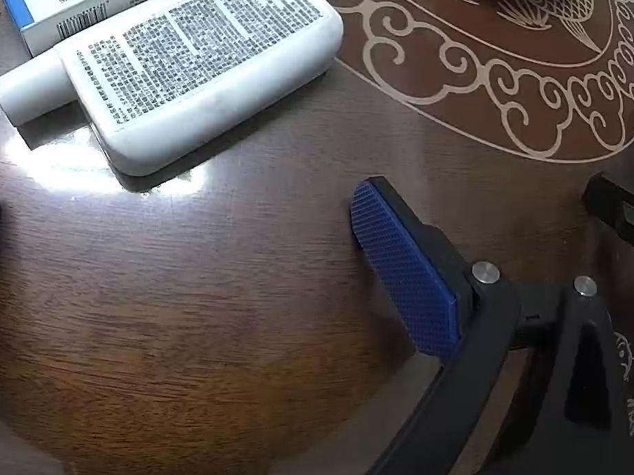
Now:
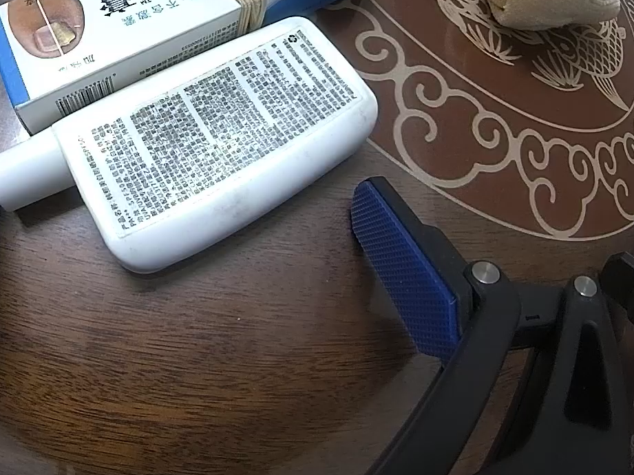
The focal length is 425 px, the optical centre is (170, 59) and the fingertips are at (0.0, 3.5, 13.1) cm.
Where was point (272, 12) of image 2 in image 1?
out of view
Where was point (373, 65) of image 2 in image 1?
[341, 0]
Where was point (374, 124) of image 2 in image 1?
[341, 40]
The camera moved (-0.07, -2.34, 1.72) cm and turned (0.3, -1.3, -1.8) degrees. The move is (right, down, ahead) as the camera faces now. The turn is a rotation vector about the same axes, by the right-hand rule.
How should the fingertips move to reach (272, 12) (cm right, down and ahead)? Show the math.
Match in image 1: out of view, so can't triangulate
Depth by eye ≈ 14.2 cm
Right of the camera = (x - centre x) · depth / focal length = (272 - 170) · 14.2 / 425 = 3.4 cm
Down from the camera = (y - centre y) · depth / focal length = (12 - 59) · 14.2 / 425 = -1.6 cm
Offset = (right, down, depth) - fingertips = (3.4, -1.6, 14.2) - (0.0, 3.5, 13.1) = (3.4, -5.1, 1.1) cm
Would the fingertips close on that exact spot? no
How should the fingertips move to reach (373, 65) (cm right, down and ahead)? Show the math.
Match in image 1: (341, 0)
Lens distortion: noticeable, but triangulation still works here
Corrected for the turn = (341, 0) rotated by (-0.3, 1.3, 1.8) degrees = (354, 7)
Parallax in y = 7 - 65 = -58 px
Pixels from centre = 7 - 59 = -52 px
Depth = (focal length · move down - pixels from centre · move ahead) / parallax = (425 · (-2.34) - (-52) · 1.72) / (-58) = (-994.5 - (-89.44)) / (-58) = -905.06 / (-58) = 15.6 cm
Right of the camera ≈ 8.1 cm
Down from the camera ≈ 0.3 cm
Offset = (right, down, depth) - fingertips = (8.1, 0.3, 15.6) - (0.0, 3.5, 13.1) = (8.1, -3.2, 2.5) cm
Would the fingertips close on that exact spot? no
